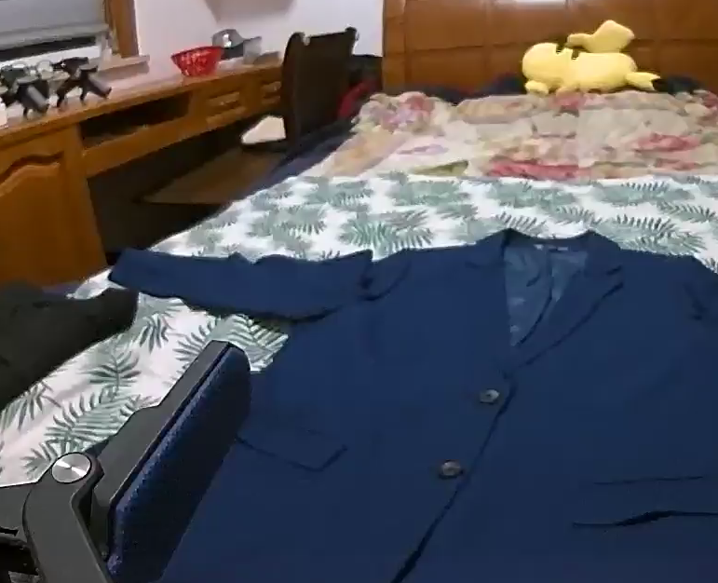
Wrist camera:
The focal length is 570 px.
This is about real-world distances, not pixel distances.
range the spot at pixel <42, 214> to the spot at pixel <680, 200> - 1.42 metres
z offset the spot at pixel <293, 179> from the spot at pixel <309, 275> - 0.61 metres
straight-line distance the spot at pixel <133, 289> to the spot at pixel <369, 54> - 1.74 metres
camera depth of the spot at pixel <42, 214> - 1.28 metres
